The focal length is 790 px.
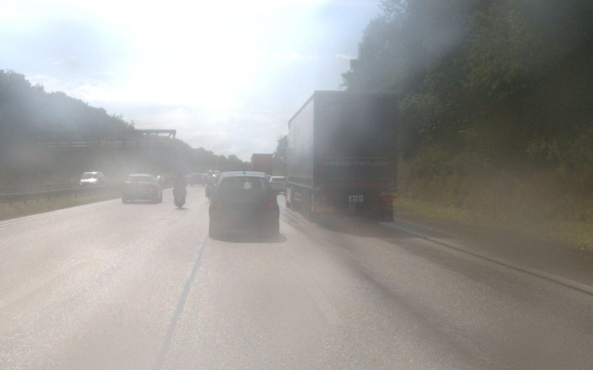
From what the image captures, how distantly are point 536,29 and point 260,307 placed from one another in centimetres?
2563

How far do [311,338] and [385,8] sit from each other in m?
53.8

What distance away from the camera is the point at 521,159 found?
3881 cm

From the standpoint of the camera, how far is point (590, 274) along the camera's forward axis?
1291 cm

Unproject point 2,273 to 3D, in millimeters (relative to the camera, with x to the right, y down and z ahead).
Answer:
(-4552, 1309, 12080)

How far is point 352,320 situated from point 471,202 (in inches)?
1194

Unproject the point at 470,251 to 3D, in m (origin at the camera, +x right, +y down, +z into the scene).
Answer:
(3.64, 1.32, 16.82)

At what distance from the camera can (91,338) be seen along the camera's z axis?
7.42 m

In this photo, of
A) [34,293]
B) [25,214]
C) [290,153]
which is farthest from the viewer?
[290,153]

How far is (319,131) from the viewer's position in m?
23.9

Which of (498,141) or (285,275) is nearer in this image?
(285,275)

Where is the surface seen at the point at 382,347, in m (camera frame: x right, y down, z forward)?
(0.77, 1.40, 7.25)

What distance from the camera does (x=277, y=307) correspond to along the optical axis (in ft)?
30.8

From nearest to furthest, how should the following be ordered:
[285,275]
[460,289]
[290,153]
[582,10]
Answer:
[460,289] < [285,275] < [582,10] < [290,153]

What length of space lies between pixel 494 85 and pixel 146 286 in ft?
93.9

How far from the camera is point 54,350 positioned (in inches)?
274

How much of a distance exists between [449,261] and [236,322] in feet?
22.9

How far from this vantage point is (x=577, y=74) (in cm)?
3831

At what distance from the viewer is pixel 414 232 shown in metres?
22.4

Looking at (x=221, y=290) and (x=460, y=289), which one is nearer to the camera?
(x=221, y=290)

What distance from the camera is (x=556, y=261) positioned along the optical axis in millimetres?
15146

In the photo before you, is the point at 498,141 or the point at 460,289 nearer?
the point at 460,289

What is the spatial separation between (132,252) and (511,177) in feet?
76.9
